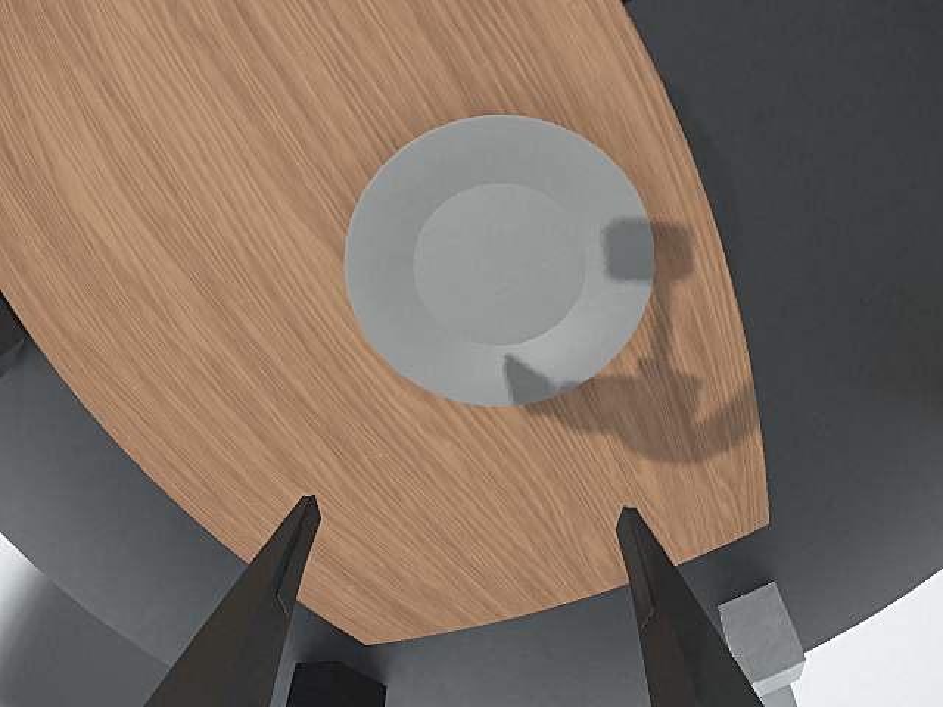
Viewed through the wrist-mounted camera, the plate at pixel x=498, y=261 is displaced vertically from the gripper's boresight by 0.6 in up.
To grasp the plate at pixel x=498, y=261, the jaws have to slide right.
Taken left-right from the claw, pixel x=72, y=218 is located 14.6 in to the left.
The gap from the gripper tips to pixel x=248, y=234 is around 11.2 in.
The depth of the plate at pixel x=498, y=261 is 12.6 in.
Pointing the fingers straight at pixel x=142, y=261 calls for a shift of 11.4 in to the left and 1.1 in up.
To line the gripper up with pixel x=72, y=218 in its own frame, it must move 3.0 in up.
